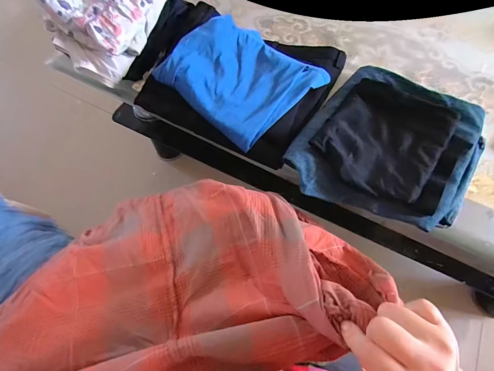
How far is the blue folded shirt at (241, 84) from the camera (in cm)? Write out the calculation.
Edge pixels: (189, 32), (287, 112)
Real size ≈ 26.4 cm
Size in the image = √((287 - 189)² + (112 - 32)²) = 127 px
Focal length ≈ 280 px
Distance = focal length · real size / size in the image = 280 · 26.4 / 127 = 58.2 cm
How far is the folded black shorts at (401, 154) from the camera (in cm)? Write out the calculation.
Edge pixels: (314, 133), (437, 206)
Real size ≈ 26.4 cm
Size in the image = √((437 - 314)² + (206 - 133)²) = 143 px
Distance = focal length · real size / size in the image = 280 · 26.4 / 143 = 51.7 cm
